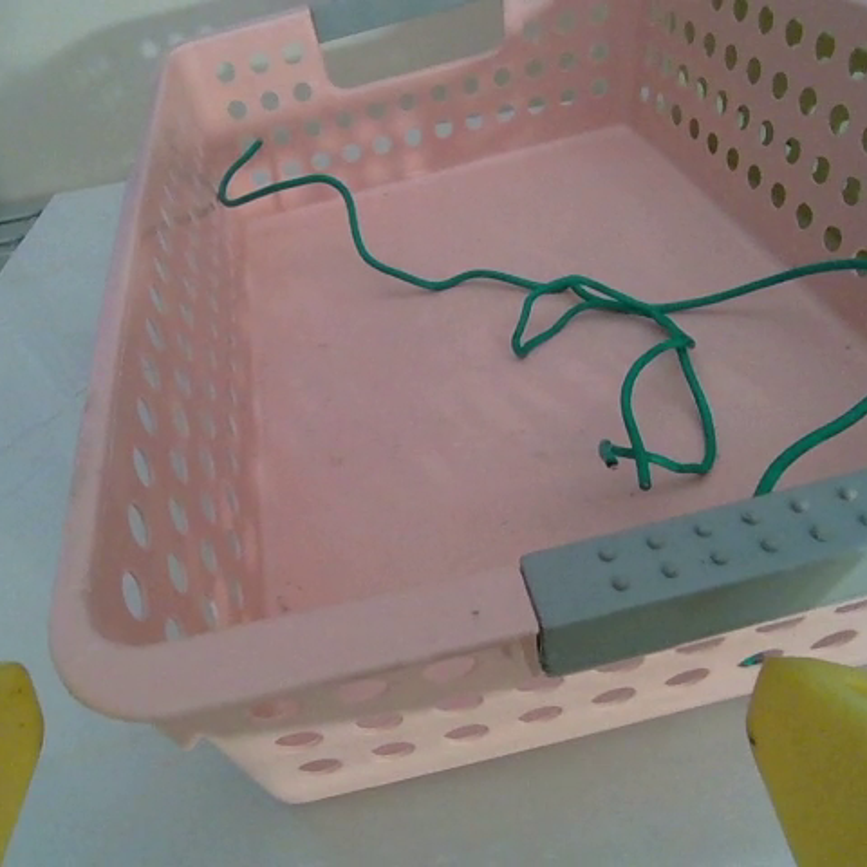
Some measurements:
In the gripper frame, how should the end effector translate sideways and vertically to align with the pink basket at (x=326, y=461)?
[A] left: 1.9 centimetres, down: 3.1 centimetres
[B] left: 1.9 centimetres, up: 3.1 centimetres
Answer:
A
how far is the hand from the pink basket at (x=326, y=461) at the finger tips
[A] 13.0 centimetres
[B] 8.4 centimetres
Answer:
A
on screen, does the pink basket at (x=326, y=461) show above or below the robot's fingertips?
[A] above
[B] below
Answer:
A
